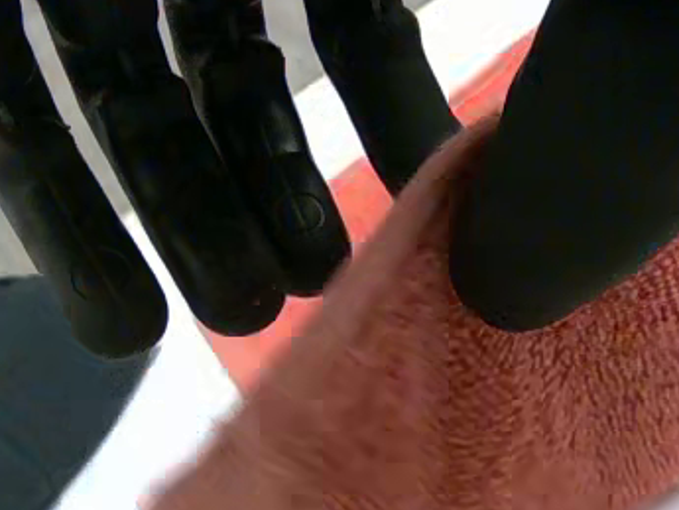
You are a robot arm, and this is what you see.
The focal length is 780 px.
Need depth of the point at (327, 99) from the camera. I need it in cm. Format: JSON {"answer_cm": 66}
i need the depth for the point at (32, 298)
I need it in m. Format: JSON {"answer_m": 0.37}
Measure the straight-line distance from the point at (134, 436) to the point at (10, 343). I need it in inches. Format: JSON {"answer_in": 3}
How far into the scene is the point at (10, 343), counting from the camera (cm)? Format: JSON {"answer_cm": 34}
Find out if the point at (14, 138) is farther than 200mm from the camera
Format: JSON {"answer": false}
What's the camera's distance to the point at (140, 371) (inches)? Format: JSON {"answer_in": 14}
